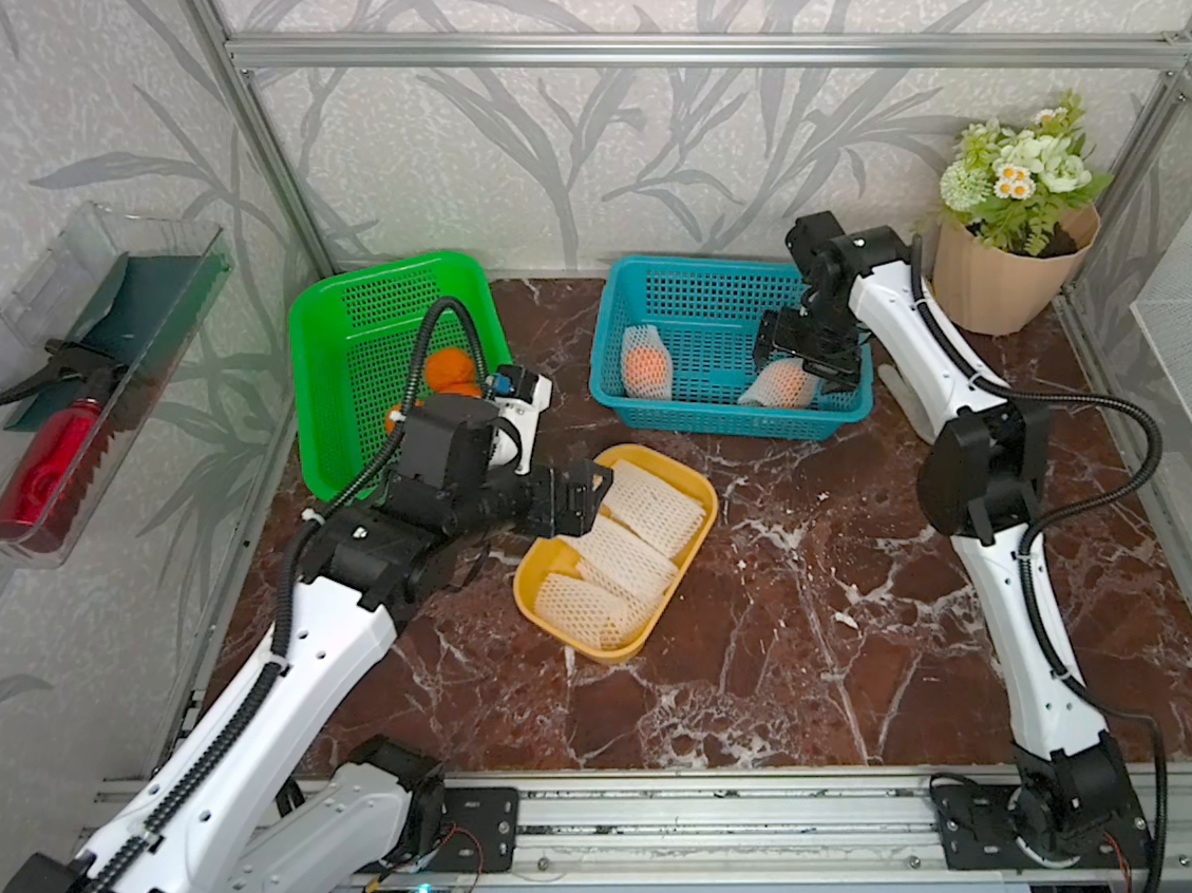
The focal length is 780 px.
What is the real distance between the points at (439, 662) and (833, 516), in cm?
49.2
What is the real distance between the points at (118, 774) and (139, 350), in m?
0.47
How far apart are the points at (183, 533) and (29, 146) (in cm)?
45.8
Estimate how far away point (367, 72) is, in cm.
100.2
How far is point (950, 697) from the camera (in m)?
0.84
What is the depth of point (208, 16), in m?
0.90
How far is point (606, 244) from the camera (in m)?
1.22
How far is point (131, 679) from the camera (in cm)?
83.1
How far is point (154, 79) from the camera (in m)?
0.86
